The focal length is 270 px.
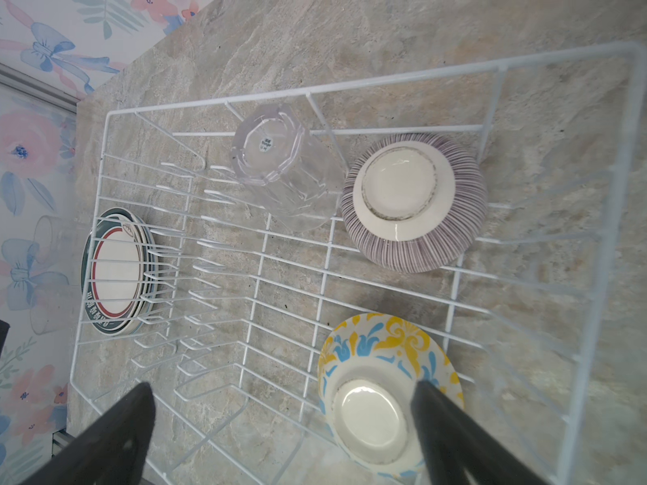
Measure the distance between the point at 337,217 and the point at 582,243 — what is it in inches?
7.22

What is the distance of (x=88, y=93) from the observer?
58.1 centimetres

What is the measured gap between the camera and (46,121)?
0.555 metres

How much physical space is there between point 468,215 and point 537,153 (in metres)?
0.093

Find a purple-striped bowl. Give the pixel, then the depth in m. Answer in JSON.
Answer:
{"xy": [412, 202], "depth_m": 0.192}

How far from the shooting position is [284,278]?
1.064ft

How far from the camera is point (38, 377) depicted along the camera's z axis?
1.671 feet

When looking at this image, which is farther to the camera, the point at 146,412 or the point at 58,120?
the point at 58,120

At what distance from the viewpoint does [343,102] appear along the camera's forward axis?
0.310 meters

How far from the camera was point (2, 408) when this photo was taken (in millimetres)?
453

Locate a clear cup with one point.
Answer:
(277, 167)

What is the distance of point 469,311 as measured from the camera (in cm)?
25.3

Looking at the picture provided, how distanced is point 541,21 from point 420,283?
8.69 inches

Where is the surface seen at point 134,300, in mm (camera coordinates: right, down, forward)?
(-281, 81, 367)

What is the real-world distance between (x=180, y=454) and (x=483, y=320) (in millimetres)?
430

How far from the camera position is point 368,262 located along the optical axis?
0.288 meters

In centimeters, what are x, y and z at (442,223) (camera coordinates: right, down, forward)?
(7.8, -1.2, 19.8)

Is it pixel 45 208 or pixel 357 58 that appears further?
pixel 45 208

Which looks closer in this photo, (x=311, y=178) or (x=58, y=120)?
(x=311, y=178)
